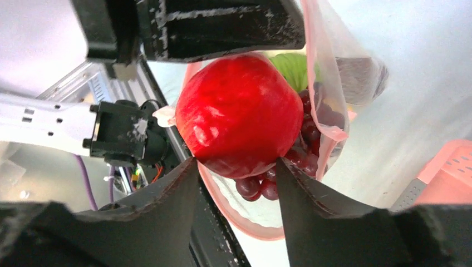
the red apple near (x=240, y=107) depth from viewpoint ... 0.124 m
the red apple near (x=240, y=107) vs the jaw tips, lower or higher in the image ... higher
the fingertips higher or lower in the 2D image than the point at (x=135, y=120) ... lower
